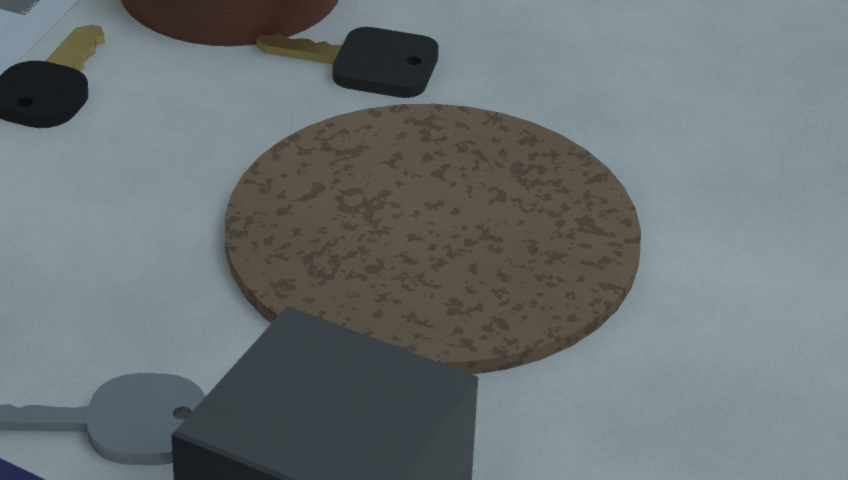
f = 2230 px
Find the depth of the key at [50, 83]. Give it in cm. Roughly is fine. 56
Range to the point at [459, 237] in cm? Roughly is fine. 52
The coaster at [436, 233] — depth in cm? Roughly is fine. 52
